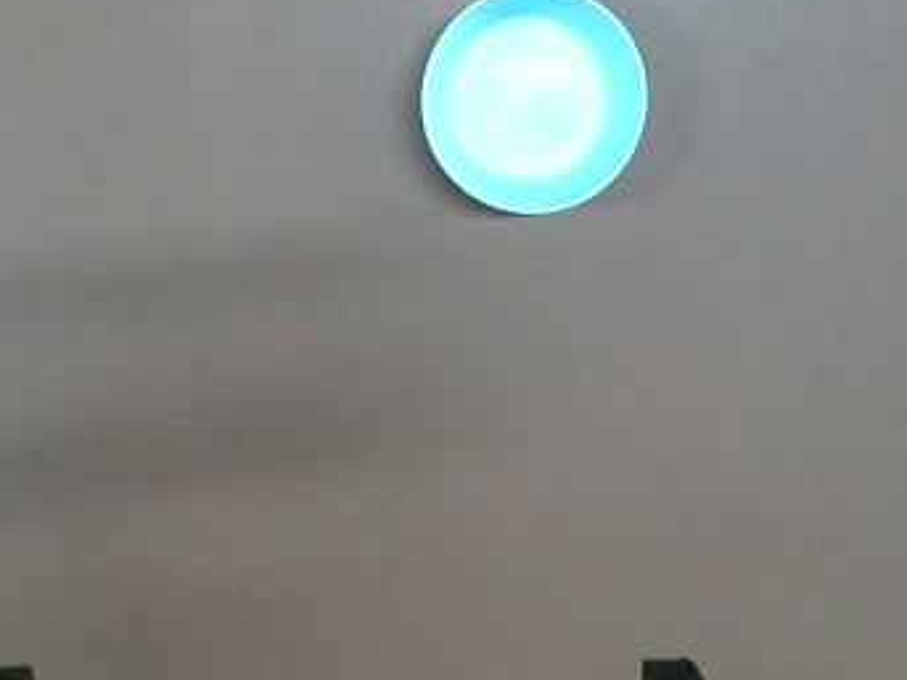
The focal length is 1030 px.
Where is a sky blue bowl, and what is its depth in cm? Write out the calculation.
Position in the image: (535, 96)
Edges: (421, 99), (646, 99)
Size in pixels = 646 - 421 = 225 px
Physical size ≈ 12.2 cm
Distance = focal length * physical size / size in pixels = 1030 * 12.2 / 225 = 55.8 cm
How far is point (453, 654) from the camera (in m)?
0.648
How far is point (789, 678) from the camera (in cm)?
64.7
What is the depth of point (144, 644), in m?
0.652
